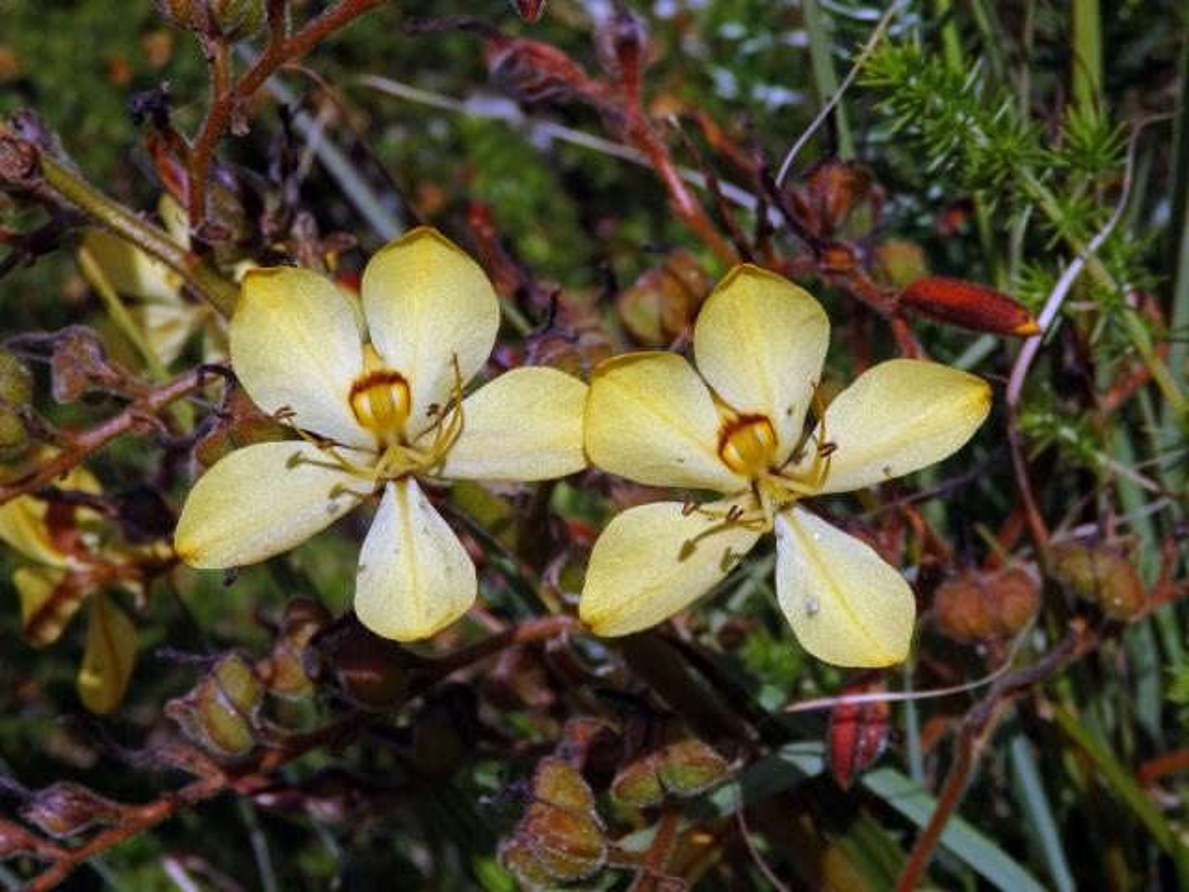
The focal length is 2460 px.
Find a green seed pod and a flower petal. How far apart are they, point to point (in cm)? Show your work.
Green seed pod: at (222, 708), depth ≈ 27.8 cm
Flower petal: at (430, 316), depth ≈ 24.8 cm
Gap across the image ≈ 5.0 cm
Depth gap = 27.8 − 24.8 = 3.0 cm
Total distance = √(gap across the image² + depth gap²) = √(5.0² + 3.0²) = 5.8 cm
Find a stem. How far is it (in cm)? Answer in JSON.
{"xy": [138, 233], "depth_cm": 26.0}
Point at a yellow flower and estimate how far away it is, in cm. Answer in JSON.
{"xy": [379, 426], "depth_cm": 25.4}
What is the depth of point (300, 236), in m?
0.28
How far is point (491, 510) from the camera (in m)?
0.27
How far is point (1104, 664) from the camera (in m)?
0.34
